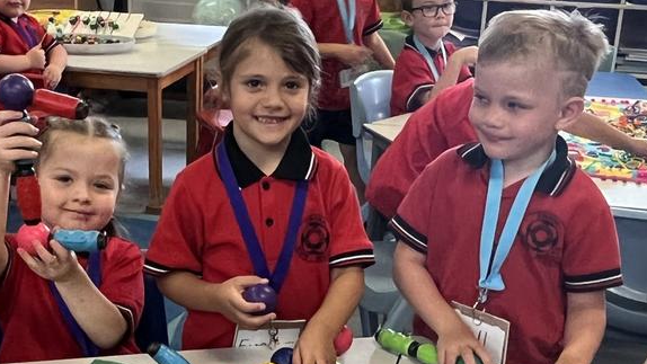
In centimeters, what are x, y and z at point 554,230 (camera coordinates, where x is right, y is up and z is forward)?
(41, -9, 167)

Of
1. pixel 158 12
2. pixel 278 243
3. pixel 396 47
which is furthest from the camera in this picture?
pixel 158 12

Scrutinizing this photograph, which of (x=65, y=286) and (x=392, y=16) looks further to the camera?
(x=392, y=16)

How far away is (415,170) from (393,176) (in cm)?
7

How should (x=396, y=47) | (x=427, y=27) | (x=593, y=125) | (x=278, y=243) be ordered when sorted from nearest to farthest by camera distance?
(x=278, y=243) < (x=593, y=125) < (x=427, y=27) < (x=396, y=47)

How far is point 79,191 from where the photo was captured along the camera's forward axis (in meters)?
1.66

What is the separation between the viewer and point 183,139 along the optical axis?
5348mm

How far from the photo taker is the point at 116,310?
5.09 ft

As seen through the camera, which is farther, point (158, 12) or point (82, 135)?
point (158, 12)

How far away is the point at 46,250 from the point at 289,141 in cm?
58

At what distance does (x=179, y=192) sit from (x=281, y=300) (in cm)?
29

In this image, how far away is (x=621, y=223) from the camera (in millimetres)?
2218

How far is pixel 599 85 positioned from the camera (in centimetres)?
387

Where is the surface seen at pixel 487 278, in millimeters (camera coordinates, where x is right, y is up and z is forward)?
(297, -177, 1686)

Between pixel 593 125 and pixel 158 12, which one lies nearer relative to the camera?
pixel 593 125

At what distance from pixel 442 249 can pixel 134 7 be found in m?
4.67

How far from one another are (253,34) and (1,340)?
0.77m

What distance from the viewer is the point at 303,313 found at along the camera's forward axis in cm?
178

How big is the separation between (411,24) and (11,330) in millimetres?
2060

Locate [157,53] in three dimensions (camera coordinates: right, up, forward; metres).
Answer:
(-0.75, 0.58, 4.09)

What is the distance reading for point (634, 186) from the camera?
2545mm

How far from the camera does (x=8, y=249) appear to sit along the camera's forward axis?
165 centimetres

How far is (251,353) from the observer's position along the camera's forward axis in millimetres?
1535
